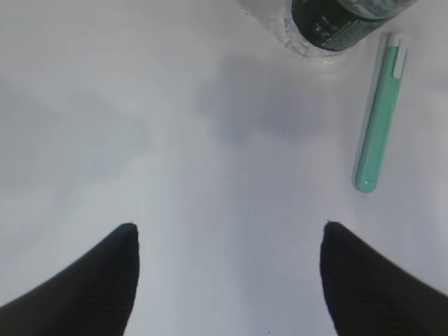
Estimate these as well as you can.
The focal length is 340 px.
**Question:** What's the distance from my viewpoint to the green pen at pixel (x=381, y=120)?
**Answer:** 27.0 centimetres.

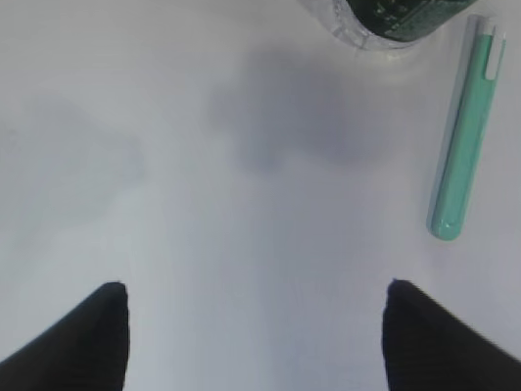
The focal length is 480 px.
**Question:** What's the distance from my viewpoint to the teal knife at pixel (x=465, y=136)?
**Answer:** 27.0 centimetres.

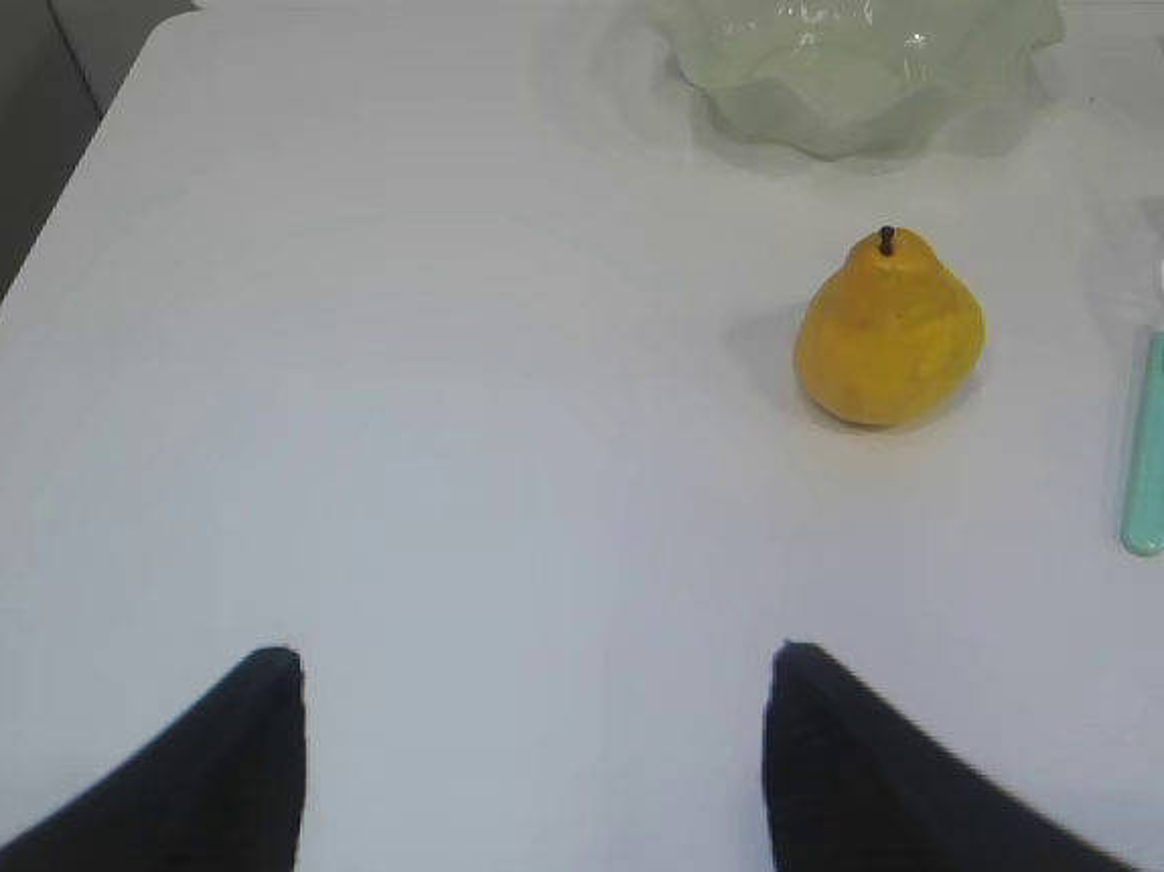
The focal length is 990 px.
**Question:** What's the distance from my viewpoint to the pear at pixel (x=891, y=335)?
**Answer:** 38.3 centimetres.

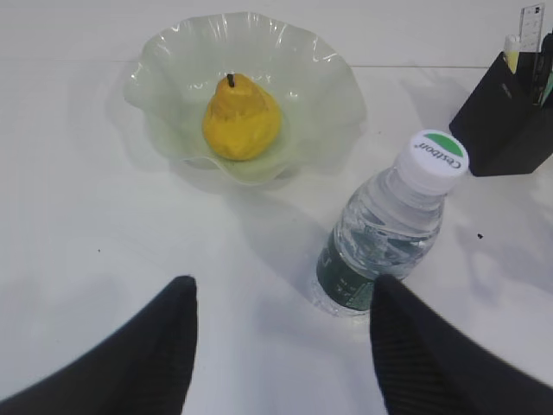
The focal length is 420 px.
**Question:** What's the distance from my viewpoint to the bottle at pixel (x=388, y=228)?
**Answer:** 24.3 centimetres.

